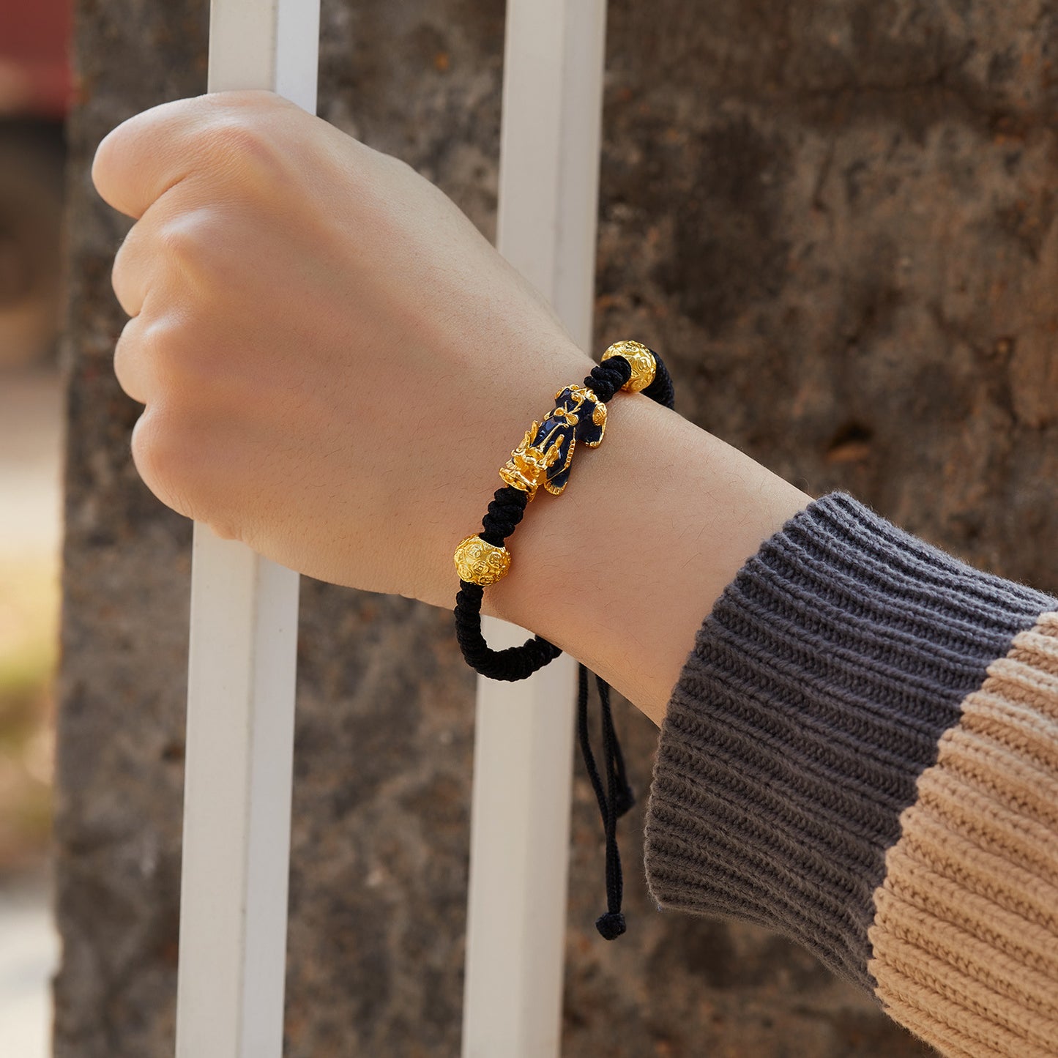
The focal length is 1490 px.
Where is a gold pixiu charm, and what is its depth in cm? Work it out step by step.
Location: (556, 442)
Edge pixels: (516, 487), (594, 395)
Size in the image = √((594 − 516)² + (487 − 395)²) = 121 px
Physical size ≈ 2.5 cm
Depth = focal length × physical size ÷ size in the image = 1490 × 2.5 ÷ 121 = 30.8 cm
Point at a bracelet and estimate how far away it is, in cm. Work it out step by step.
Location: (493, 566)
Edge pixels: (556, 392), (608, 939)
Size in the image = √((608 − 556)² + (939 − 392)²) = 549 px
Physical size ≈ 11.5 cm
Depth = focal length × physical size ÷ size in the image = 1490 × 11.5 ÷ 549 = 31.2 cm
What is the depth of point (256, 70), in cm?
32.7
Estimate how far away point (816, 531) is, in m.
0.30
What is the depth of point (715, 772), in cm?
29.8
